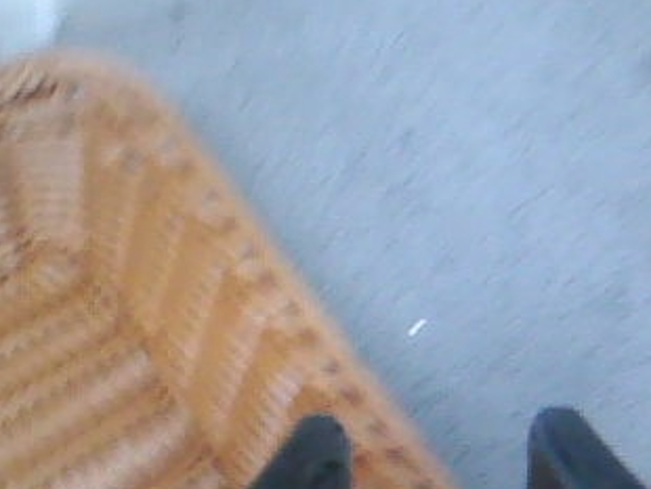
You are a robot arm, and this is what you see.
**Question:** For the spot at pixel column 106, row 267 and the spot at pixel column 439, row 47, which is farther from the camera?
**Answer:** the spot at pixel column 439, row 47

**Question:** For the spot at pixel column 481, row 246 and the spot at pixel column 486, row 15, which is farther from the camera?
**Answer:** the spot at pixel column 486, row 15

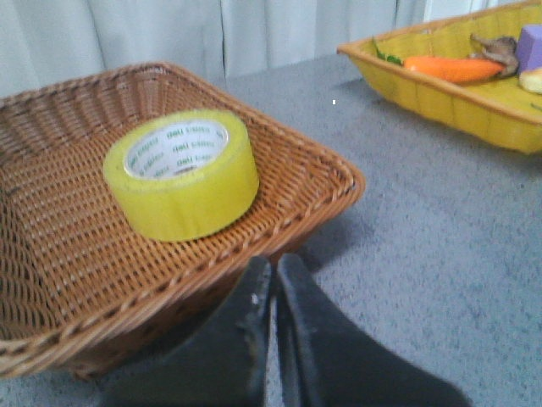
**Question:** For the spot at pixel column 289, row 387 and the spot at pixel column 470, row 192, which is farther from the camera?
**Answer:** the spot at pixel column 470, row 192

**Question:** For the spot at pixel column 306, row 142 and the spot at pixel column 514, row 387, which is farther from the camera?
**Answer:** the spot at pixel column 306, row 142

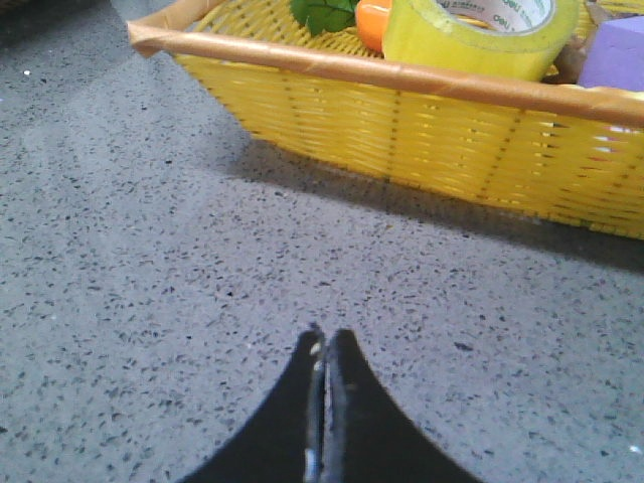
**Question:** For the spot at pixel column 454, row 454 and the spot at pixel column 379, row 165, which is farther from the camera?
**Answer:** the spot at pixel column 379, row 165

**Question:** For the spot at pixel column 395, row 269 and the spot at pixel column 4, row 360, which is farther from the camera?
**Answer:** the spot at pixel column 395, row 269

